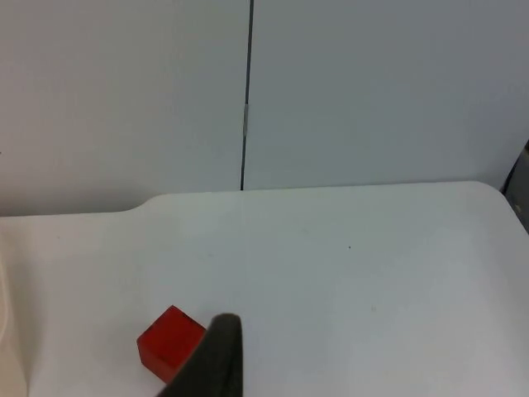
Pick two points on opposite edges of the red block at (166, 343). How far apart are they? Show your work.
Actual size: about 6.4 cm
Endpoints: (147, 368), (187, 316)
Size in the image = sqrt((187 - 147)^2 + (368 - 316)^2) = 66 px
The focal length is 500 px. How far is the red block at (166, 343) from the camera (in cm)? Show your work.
Distance from the camera = focal length * actual size / size in the image = 500 * 6.4 / 66 = 48.5 cm
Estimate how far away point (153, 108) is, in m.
0.57
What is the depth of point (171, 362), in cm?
46.8
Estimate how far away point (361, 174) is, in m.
0.71
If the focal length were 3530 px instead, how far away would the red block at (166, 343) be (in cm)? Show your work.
Distance from the camera = focal length * actual size / size in the image = 3530 * 6.4 / 66 = 342.3 cm
